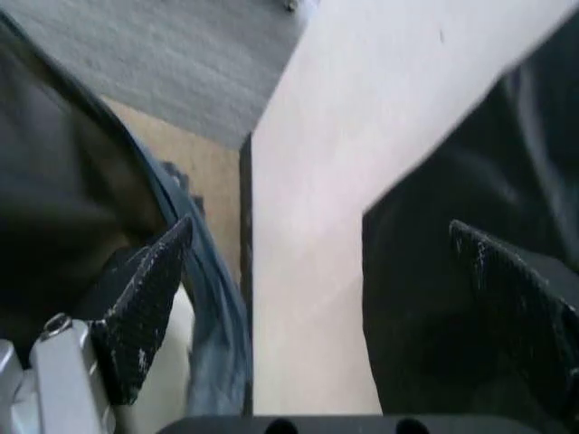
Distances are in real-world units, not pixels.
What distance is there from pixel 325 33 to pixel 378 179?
25.6 cm

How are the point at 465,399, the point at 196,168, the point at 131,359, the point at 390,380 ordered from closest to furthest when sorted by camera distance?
the point at 131,359
the point at 465,399
the point at 390,380
the point at 196,168

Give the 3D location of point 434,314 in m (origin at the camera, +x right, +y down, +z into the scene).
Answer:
(0.087, 0.042, 0.172)

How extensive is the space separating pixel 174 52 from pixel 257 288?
1.812 feet

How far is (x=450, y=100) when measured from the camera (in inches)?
9.95

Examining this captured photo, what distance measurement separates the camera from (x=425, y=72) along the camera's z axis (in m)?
0.282

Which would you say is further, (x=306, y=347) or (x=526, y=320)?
(x=306, y=347)

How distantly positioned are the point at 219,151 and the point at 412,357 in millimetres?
643

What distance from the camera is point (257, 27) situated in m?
1.059

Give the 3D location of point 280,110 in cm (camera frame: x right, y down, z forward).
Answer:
(-1.4, -16.9, 60.7)

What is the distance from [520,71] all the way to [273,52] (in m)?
0.998

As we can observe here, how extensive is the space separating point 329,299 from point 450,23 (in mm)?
251

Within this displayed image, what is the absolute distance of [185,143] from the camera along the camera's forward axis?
2.275 ft

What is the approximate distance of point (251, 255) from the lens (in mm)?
615

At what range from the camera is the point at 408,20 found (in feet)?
1.019

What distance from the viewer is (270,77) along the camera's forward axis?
39.02 inches

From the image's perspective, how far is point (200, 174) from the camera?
2.244ft

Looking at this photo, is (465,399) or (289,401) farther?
(289,401)

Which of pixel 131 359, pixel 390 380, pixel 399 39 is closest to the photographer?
pixel 131 359

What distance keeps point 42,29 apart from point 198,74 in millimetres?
335

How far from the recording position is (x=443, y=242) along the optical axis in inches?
6.89

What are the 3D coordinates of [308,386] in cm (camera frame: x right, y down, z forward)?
(2.7, 15.9, 37.3)
